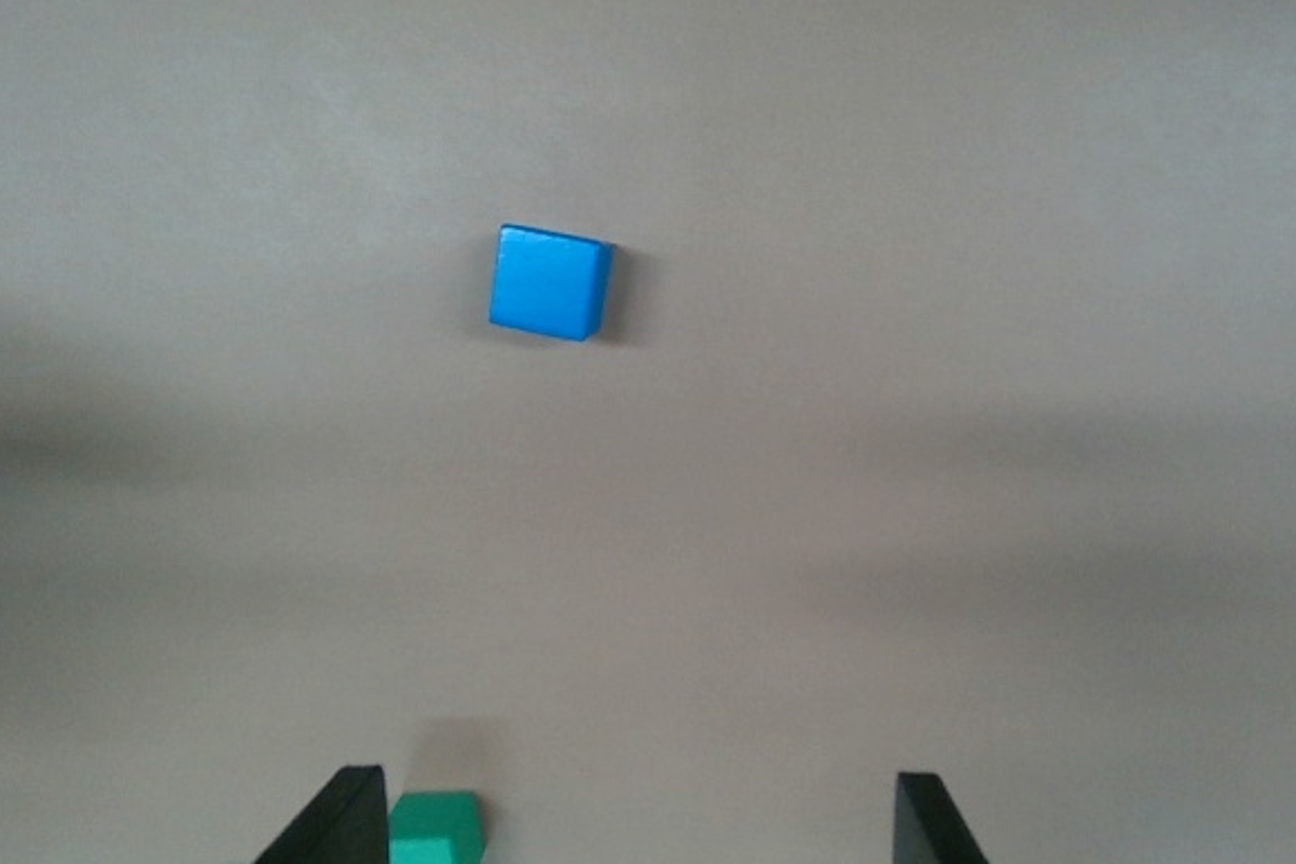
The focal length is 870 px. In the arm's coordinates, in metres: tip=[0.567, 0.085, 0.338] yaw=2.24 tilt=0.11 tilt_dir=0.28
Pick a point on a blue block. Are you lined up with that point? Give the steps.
Blue block: pixel (550, 275)
Spot straight below the gripper: (706, 454)
Offset right in the image: about -0.073 m
Offset up in the image: about 0.099 m
Image right, in the arm's axes = (cos(yaw), sin(yaw)) = (cos(2.24), sin(2.24)) = (-0.620, 0.784)
Image up, in the arm's axes = (-sin(yaw), cos(yaw)) = (-0.784, -0.620)
Move = offset right * image right + offset up * image up = -0.073 * (-0.620, 0.784) + 0.099 * (-0.784, -0.620) = (-0.032, -0.119) m
Target = tip + move = (0.567, 0.085) + (-0.032, -0.119) = (0.535, -0.034) m
Length of the move = sqrt((-0.032)^2 + (-0.119)^2) = 0.123 m
Lined up (within 0.02 m)? 0.123 >= 0.02, so no
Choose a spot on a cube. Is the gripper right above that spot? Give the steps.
Cube: pixel (436, 827)
Spot straight below the gripper: (706, 454)
Offset right in the image: about -0.165 m
Offset up in the image: about -0.224 m
Image right, in the arm's axes = (cos(yaw), sin(yaw)) = (cos(2.24), sin(2.24)) = (-0.620, 0.784)
Image up, in the arm's axes = (-sin(yaw), cos(yaw)) = (-0.784, -0.620)
Move = offset right * image right + offset up * image up = -0.165 * (-0.620, 0.784) + (-0.224) * (-0.784, -0.620) = (0.278, 0.010) m
Target = tip + move = (0.567, 0.085) + (0.278, 0.010) = (0.845, 0.095) m
Length of the move = sqrt(0.278^2 + 0.010^2) = 0.278 m
Lined up (within 0.02 m)? 0.278 >= 0.02, so no
